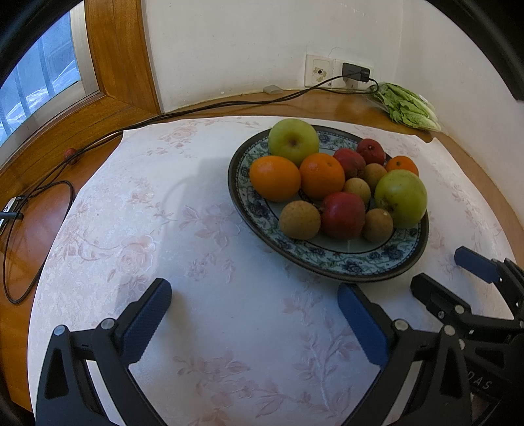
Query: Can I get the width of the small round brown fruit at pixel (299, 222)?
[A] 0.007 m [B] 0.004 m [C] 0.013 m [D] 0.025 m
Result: D
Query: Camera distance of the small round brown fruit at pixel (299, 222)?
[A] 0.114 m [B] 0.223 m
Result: A
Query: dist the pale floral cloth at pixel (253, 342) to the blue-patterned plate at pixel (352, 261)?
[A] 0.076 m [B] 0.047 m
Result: A
